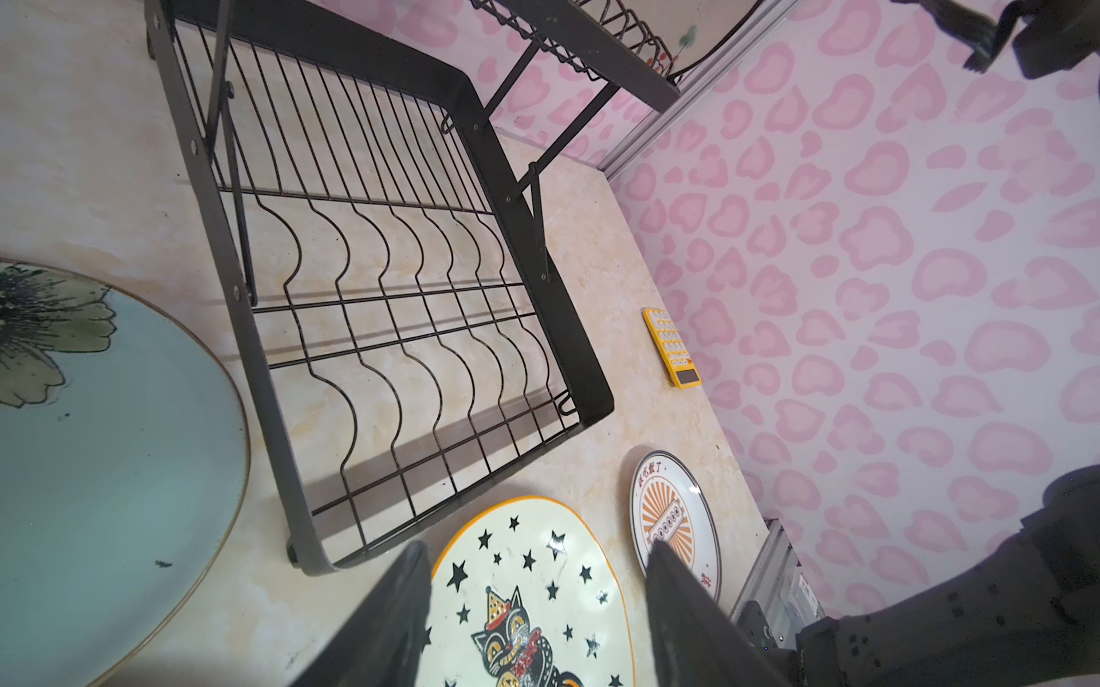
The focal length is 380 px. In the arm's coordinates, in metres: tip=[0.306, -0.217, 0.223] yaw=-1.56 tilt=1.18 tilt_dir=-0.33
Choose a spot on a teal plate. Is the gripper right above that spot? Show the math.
Teal plate: pixel (107, 446)
Going straight down, the gripper lands at: (303, 600)
Error right in the image ≈ -0.114 m
Error up in the image ≈ 0.063 m
Image right, in the arm's axes = (cos(yaw), sin(yaw)) = (cos(-1.56), sin(-1.56)) = (0.011, -1.000)
Image up, in the arm's axes = (-sin(yaw), cos(yaw)) = (1.000, 0.011)
Move = error right × image right + error up × image up = -0.114 × (0.011, -1.000) + 0.063 × (1.000, 0.011) = (0.062, 0.115) m
Goal = tip + move = (0.306, -0.217) + (0.062, 0.115) = (0.368, -0.102) m
Length of the move = √(0.062² + 0.115²) = 0.131 m
Lined up (within 0.02 m)? 0.131 ≥ 0.02, so no
